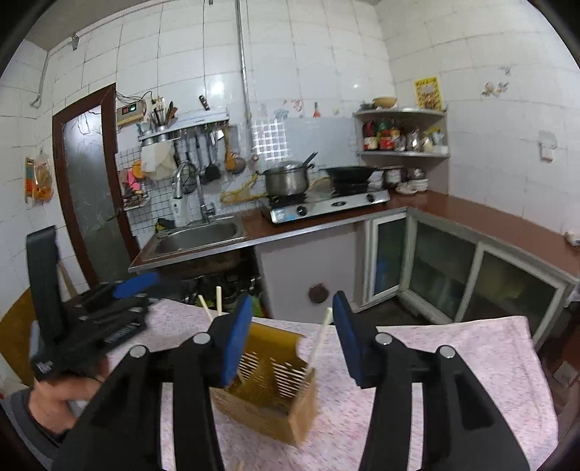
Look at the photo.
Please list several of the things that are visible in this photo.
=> Sink, faucet, stove, pot, pan, hanging utensils, shelf, cabinets, cardboard box, gripper fingers
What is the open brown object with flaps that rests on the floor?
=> A cardboard box
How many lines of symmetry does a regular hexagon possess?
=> A regular hexagon possesses six lines of symmetry.
Which is farther out, the surface at <450, 291> or the surface at <238, 91>?
=> Probably the surface at <238, 91>.
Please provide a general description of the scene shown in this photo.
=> The photo shows a kitchen with white tiled walls and a brown countertop that holds a sink and a cooking area. Utensils hang on the wall, and a shelf in the corner holds bottles and other items. In the foreground, dark gripper fingers extend into view in front of an open cardboard box on a patterned floor.
Estimate the camera's range to the holder at <276, 377>.
=> About 0.27 meters.
